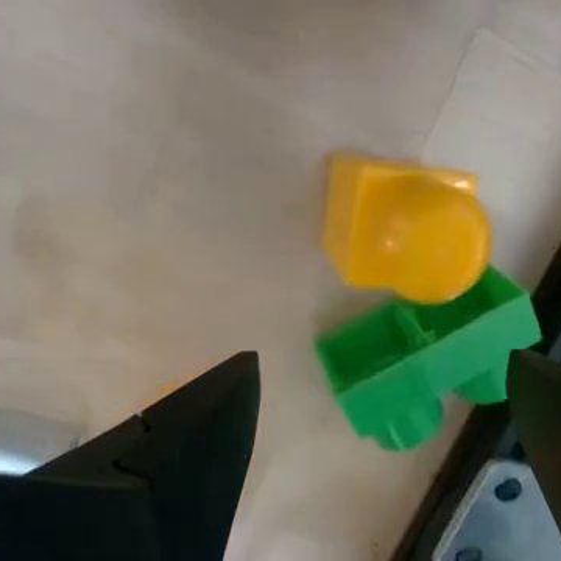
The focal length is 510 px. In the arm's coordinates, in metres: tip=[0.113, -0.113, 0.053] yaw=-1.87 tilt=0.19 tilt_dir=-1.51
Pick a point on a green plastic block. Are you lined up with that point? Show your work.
Green plastic block: at (426, 362)
Spot straight below the gripper: (334, 289)
Offset right in the picture ≈ 0.022 m
Offset up in the picture ≈ -0.014 m
Picture right, in the arm's axes = (cos(yaw), sin(yaw)) = (cos(-1.87), sin(-1.87)) = (-0.295, -0.956)
Picture up, in the arm's axes = (-sin(yaw), cos(yaw)) = (0.956, -0.295)
Move = offset right × picture right + offset up × picture up = 0.022 × (-0.295, -0.956) + (-0.014) × (0.956, -0.295) = (-0.020, -0.017) m
Goal = tip + move = (0.113, -0.113) + (-0.020, -0.017) = (0.093, -0.130) m
Length of the move = √((-0.020)² + (-0.017)²) = 0.026 m
Lined up (within 0.02 m)? 0.026 ≥ 0.02, so no
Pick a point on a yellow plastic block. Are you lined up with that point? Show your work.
Yellow plastic block: at (404, 231)
Spot straight below the gripper: (334, 289)
Offset right in the picture ≈ 0.009 m
Offset up in the picture ≈ 0.027 m
Picture right, in the arm's axes = (cos(yaw), sin(yaw)) = (cos(-1.87), sin(-1.87)) = (-0.295, -0.956)
Picture up, in the arm's axes = (-sin(yaw), cos(yaw)) = (0.956, -0.295)
Move = offset right × picture right + offset up × picture up = 0.009 × (-0.295, -0.956) + 0.027 × (0.956, -0.295) = (0.023, -0.017) m
Goal = tip + move = (0.113, -0.113) + (0.023, -0.017) = (0.136, -0.130) m
Length of the move = √(0.023² + (-0.017)²) = 0.029 m
Lined up (within 0.02 m)? 0.029 ≥ 0.02, so no
